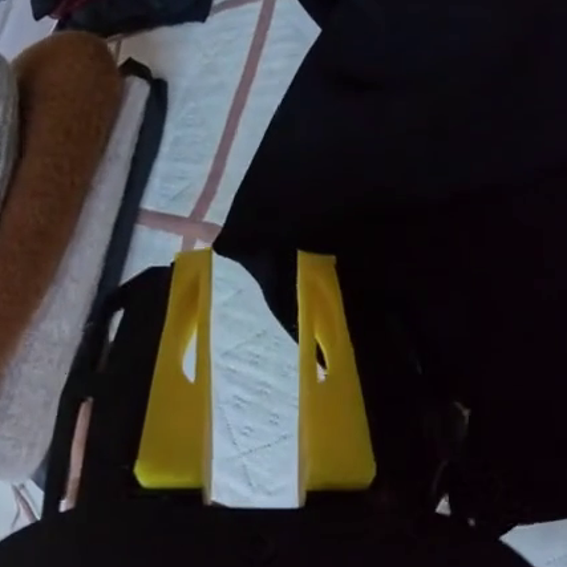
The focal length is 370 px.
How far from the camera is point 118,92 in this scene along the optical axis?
0.838 ft

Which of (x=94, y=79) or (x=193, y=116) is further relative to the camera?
(x=193, y=116)

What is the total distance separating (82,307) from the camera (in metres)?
0.277

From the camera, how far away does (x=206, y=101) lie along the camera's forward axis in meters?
0.283

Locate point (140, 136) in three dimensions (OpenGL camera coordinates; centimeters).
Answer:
(-12.1, 12.6, -28.8)

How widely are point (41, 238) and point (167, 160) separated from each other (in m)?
0.125

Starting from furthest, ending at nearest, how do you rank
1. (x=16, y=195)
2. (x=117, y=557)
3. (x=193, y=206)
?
(x=193, y=206) → (x=16, y=195) → (x=117, y=557)

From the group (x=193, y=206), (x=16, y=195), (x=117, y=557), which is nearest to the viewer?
(x=117, y=557)

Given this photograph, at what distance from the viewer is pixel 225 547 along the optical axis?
0.158 ft

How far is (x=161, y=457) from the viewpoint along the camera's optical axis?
6.4 centimetres

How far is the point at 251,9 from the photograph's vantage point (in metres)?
0.269

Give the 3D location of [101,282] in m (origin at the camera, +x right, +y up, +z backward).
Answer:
(-0.151, 0.000, -0.286)

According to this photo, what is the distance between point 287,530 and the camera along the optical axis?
0.051 m

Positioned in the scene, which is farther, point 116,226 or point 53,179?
point 116,226

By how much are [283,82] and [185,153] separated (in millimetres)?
99

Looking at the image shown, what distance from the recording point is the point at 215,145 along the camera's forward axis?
27.0 centimetres

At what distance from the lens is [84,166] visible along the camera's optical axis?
9.53 inches

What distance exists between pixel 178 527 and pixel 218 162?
254 mm

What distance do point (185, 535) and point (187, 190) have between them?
0.863ft

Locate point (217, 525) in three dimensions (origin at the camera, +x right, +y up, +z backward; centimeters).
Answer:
(-0.9, -3.8, -5.1)

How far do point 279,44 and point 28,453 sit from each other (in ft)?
1.299

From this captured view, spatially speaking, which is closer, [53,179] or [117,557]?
[117,557]

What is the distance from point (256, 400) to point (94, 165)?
209mm
